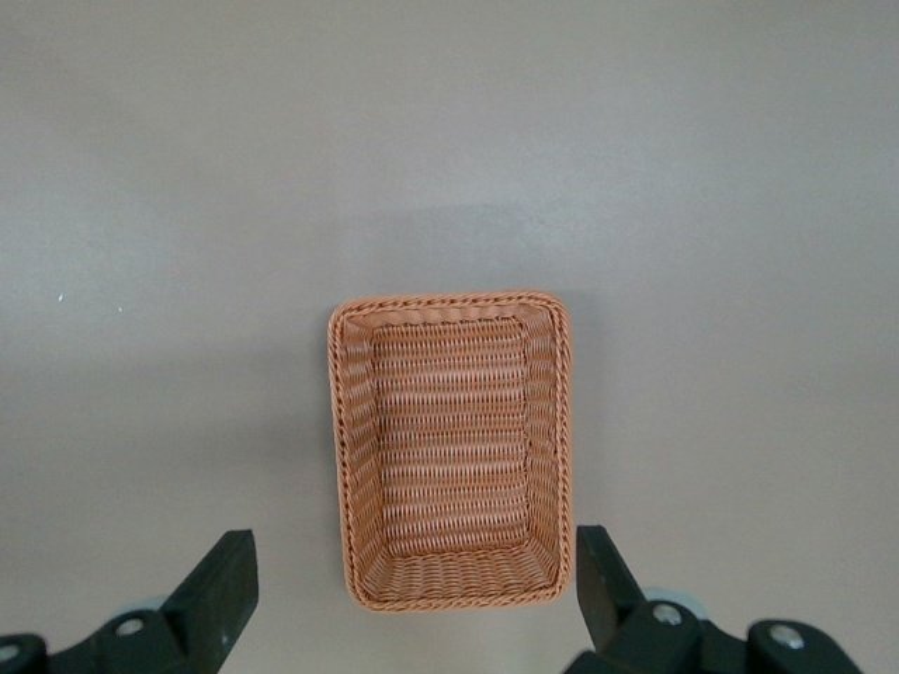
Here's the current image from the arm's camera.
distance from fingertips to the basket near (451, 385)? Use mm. About 447 millimeters.
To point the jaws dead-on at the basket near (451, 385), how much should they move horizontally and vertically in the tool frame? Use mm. Right: 14 millimeters; down: 44 millimeters.
